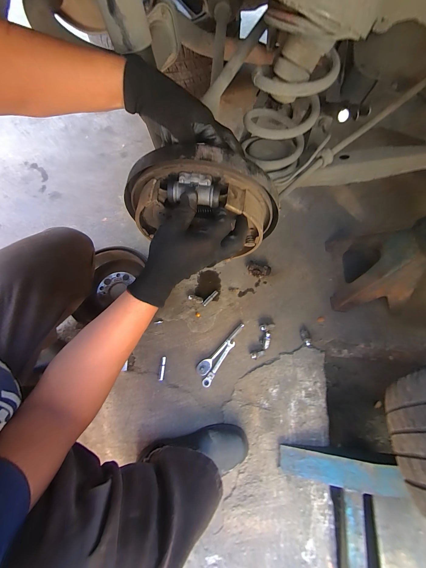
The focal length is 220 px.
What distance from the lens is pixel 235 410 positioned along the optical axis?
2.085 feet

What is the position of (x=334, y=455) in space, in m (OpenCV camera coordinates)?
(0.301, 0.424, 0.549)

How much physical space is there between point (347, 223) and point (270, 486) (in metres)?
0.90

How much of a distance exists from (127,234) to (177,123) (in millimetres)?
577

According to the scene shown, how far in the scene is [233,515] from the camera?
555 mm

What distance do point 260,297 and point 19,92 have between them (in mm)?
678

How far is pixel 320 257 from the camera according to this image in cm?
81.3

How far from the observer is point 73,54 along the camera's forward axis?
9.74 inches

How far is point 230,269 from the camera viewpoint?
77.8 centimetres

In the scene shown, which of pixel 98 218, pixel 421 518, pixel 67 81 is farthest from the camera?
pixel 98 218

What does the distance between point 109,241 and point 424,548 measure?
118.9 cm

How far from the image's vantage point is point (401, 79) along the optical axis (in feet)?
1.43

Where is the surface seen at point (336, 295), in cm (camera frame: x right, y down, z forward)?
(40.7, 4.0, 73.0)

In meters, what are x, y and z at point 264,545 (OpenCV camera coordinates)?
(0.123, 0.628, 0.532)

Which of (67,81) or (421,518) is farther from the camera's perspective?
(421,518)

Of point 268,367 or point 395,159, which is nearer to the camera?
point 395,159

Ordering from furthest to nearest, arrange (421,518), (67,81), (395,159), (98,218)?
(98,218) > (421,518) > (395,159) > (67,81)

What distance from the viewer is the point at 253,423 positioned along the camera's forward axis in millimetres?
626

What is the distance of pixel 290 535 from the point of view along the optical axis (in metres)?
0.54

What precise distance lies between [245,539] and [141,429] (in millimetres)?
359

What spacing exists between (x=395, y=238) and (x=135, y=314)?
0.68 metres

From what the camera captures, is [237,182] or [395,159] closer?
[237,182]

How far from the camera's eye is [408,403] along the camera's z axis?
0.34m
